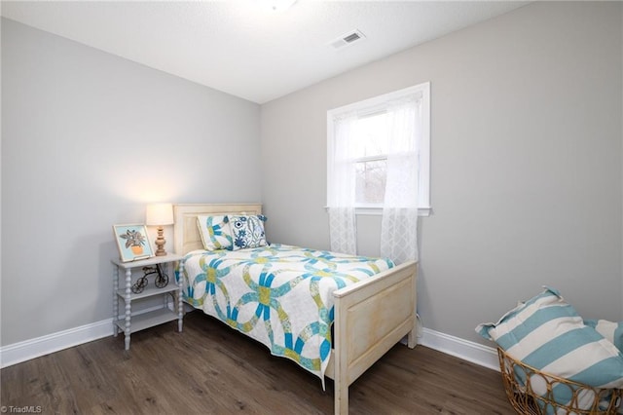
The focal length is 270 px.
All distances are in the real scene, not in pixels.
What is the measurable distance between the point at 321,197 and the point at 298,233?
1.88 ft

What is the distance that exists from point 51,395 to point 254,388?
4.15ft

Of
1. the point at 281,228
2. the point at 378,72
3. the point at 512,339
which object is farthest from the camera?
the point at 281,228

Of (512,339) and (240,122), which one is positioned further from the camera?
(240,122)

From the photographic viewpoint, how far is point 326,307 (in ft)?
5.17

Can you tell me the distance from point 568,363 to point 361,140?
7.19 ft

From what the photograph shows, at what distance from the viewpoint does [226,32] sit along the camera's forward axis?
222cm

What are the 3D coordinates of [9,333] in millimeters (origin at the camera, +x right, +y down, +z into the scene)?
(-2262, 943, 2051)

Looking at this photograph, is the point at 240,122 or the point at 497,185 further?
the point at 240,122

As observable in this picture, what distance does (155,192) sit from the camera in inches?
112

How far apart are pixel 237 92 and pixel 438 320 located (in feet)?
10.8

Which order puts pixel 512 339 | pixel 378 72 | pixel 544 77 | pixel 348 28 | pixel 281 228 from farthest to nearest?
pixel 281 228, pixel 378 72, pixel 348 28, pixel 544 77, pixel 512 339

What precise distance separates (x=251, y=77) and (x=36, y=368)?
3.10 metres

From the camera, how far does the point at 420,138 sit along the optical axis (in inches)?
94.0

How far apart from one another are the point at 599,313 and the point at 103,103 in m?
4.07

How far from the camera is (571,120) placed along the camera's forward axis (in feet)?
5.73

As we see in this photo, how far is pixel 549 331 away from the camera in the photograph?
1.42 m

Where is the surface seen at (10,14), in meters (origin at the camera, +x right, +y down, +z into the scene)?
(-2.22, -1.42, 2.02)

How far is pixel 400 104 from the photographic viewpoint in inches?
97.5

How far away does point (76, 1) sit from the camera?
1.90 metres

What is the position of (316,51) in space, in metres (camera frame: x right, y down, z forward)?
(0.05, -1.42, 2.49)

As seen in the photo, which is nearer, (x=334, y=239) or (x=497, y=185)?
(x=497, y=185)

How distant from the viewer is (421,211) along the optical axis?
7.76 ft
